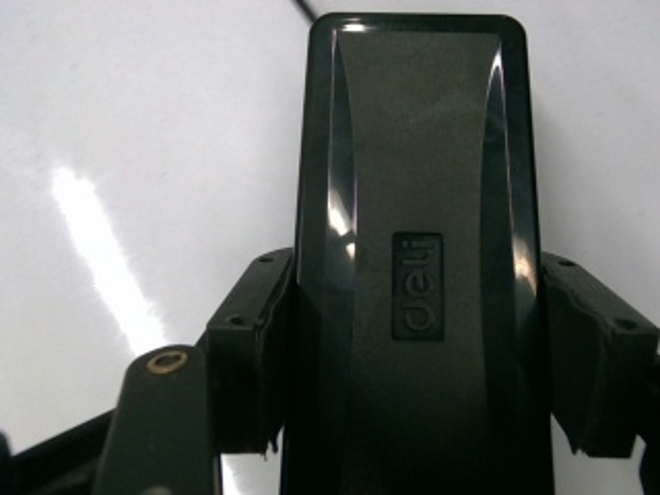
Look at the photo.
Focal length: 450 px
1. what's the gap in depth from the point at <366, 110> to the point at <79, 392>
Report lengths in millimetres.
31
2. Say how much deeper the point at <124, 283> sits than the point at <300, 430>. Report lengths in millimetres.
48
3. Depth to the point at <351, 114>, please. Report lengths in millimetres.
85
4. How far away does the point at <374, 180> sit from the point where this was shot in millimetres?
81
